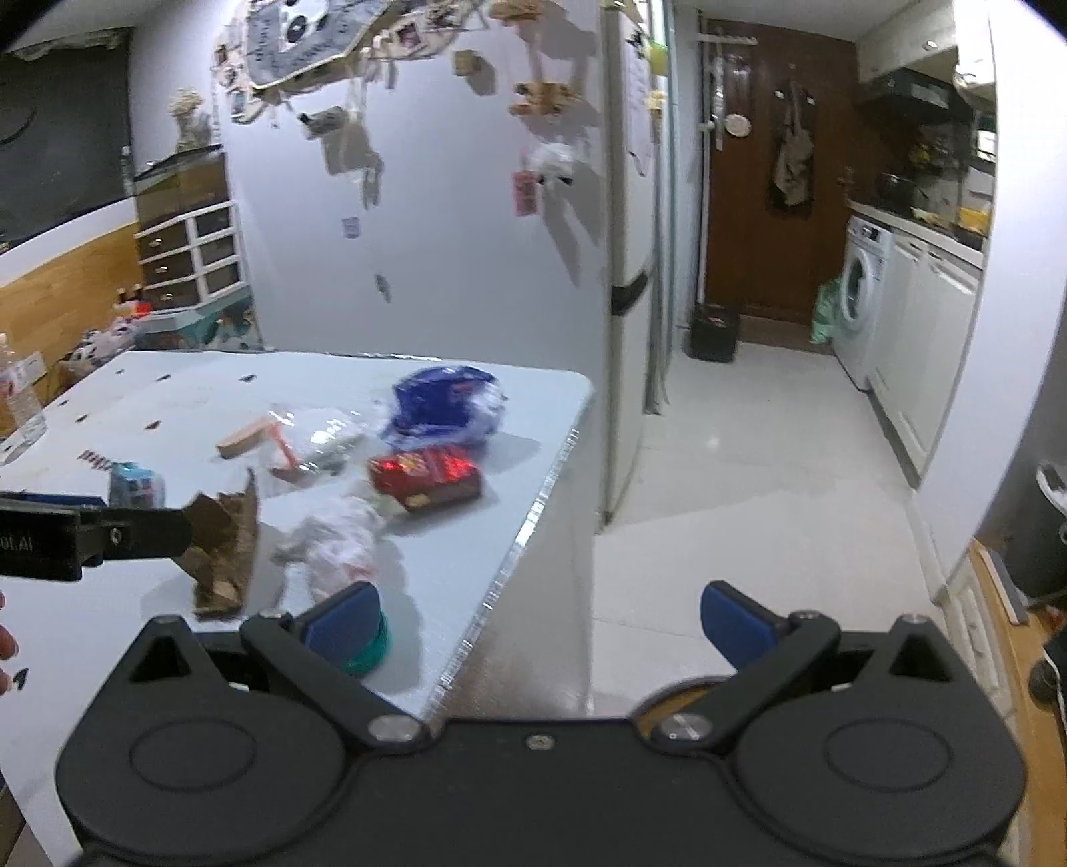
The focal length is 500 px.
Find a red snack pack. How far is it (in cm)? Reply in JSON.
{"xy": [439, 473], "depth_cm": 39.2}
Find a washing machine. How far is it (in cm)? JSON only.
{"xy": [868, 245], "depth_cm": 187.0}
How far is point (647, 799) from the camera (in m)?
0.044
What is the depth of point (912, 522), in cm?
132.4
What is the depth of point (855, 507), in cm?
144.5
